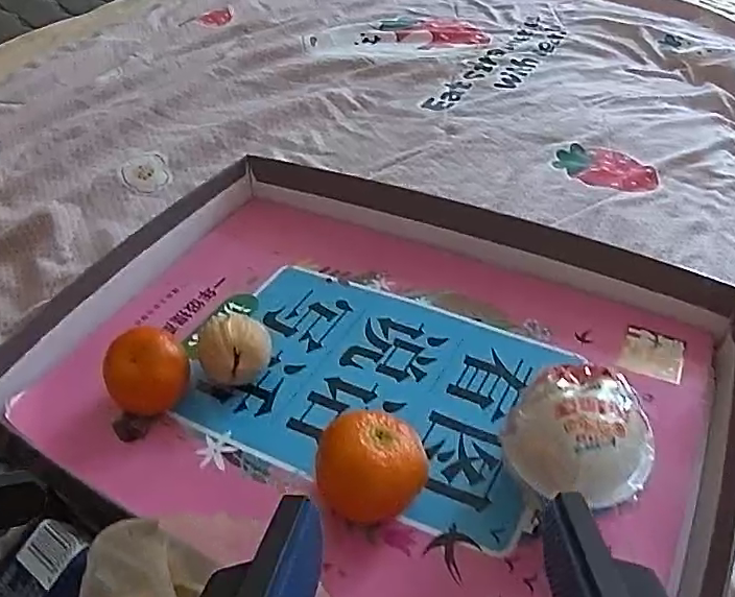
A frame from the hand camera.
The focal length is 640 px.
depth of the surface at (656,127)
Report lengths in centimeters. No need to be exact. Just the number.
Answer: 47
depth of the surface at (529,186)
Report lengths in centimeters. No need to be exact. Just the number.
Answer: 41
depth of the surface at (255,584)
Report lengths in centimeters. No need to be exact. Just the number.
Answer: 9
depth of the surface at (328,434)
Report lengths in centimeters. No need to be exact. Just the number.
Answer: 22
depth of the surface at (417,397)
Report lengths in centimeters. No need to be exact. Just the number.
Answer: 27
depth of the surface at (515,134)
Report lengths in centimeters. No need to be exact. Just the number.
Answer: 45
